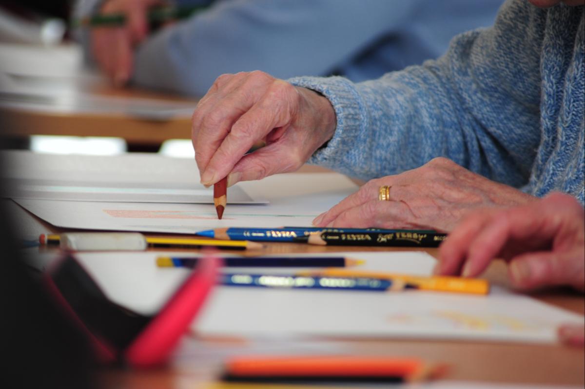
[request] Exceeds 2 cm in width: the black pencil seen at (376, 239)? Reply YES or NO.
[reply] NO
[request] Tell me how far into the scene the orange colored pencil seen at (329, 368) sits, measured from the camera. (in centimeters)
[reply] I'd estimate 53.4 cm.
[request] What's the grasp width for the blue colored pencil seen at (283, 232) (centimeters)?
[reply] 0.9 cm wide.
[request] Can you estimate how wide the orange colored pencil seen at (329, 368) actually is (centimeters)?
[reply] It measures about 1.1 cm.
[request] What's the distance to the yellow colored pencil seen at (169, 242) from the camera position (centimeters)?
[reply] Maybe 75.4 cm.
